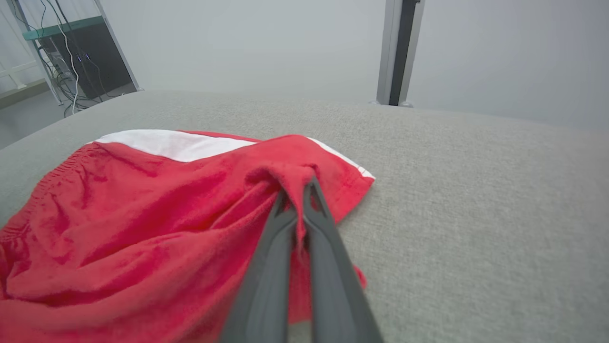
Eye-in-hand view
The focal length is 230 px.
direct distance the spot at pixel 76,118–the spot at pixel 389,248 (m):
0.528
deeper object, the spot at pixel 515,133 vs the spot at pixel 76,118:
spot at pixel 76,118
the spot at pixel 316,136 z-depth (m):
0.266
the spot at pixel 125,42 z distance from camera (m):
0.888
more distant: the spot at pixel 554,280 or the spot at pixel 386,62:
spot at pixel 386,62
the spot at pixel 389,248 depth estimate (m):
0.152
